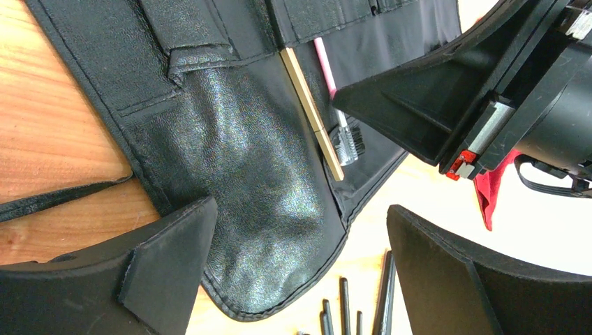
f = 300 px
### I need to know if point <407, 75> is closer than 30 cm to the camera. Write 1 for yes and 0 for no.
1

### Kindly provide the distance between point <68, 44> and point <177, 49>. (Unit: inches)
about 1.6 in

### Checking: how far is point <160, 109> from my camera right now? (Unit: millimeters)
about 134 mm

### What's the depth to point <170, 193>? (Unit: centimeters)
about 13.7 cm

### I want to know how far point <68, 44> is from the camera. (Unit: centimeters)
about 11.0 cm

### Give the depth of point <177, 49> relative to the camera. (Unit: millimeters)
about 135 mm

